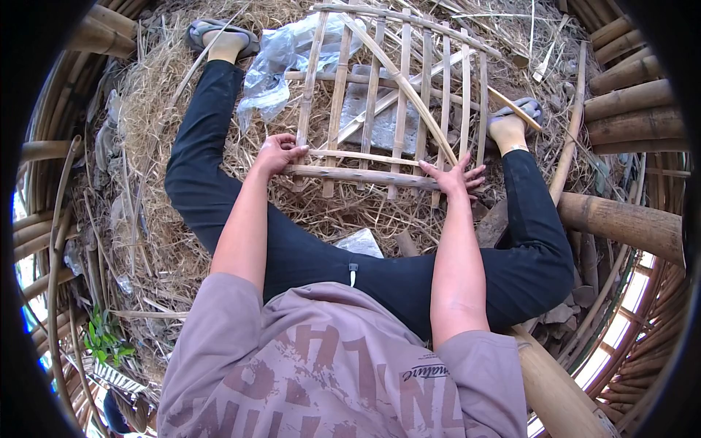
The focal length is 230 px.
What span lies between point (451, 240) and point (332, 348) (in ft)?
0.837

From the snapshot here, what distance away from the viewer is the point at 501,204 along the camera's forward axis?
1.736 feet

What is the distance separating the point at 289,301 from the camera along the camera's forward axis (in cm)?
32.7

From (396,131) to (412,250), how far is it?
0.960ft

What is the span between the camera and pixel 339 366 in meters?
0.202

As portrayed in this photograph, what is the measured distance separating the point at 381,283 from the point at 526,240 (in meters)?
0.308

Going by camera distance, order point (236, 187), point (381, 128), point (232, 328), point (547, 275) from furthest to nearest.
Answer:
point (381, 128)
point (236, 187)
point (547, 275)
point (232, 328)

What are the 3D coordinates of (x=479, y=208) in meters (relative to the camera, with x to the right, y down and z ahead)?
(0.354, -0.051, 0.581)

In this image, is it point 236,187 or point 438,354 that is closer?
point 438,354

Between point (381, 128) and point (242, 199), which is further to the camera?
point (381, 128)

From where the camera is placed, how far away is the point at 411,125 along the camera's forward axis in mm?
486

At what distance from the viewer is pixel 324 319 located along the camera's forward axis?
27.1 cm

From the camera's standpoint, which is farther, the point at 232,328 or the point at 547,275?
the point at 547,275

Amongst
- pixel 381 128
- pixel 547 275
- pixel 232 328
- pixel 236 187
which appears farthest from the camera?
pixel 381 128

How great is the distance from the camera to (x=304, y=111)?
0.447 meters

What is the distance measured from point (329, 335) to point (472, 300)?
20.2 cm

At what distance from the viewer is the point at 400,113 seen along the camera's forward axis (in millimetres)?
460

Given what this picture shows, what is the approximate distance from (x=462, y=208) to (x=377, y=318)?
0.840 ft

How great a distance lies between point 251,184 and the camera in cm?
37.3

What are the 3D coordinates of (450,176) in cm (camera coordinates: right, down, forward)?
(20.8, -10.9, 45.8)

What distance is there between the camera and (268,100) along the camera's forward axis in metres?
0.496

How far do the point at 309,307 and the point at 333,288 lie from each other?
0.187ft

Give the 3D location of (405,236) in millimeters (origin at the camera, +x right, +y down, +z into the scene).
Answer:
(120, 25, 546)
